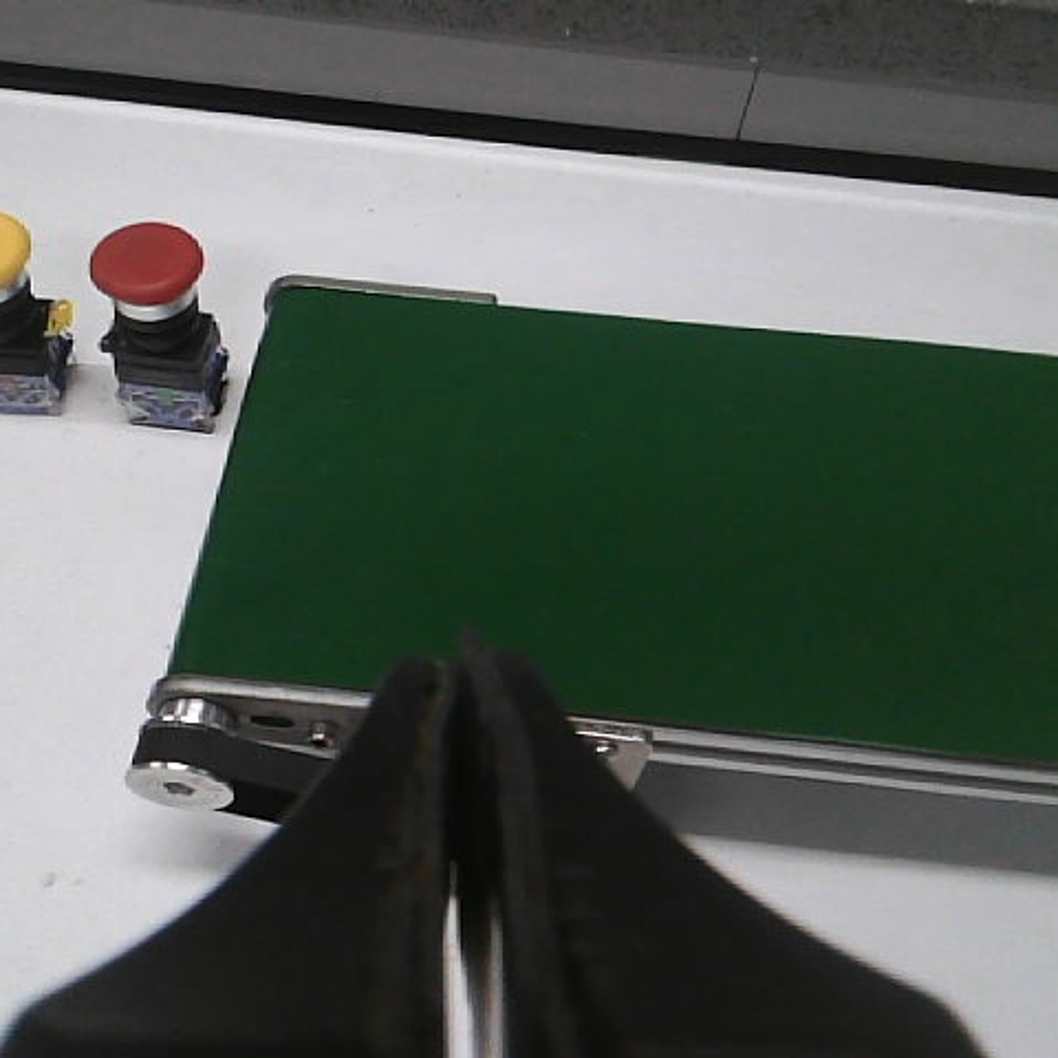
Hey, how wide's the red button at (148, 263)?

1.4 in

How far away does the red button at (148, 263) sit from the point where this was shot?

14.5 in

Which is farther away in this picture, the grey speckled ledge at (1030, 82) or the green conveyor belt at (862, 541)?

the grey speckled ledge

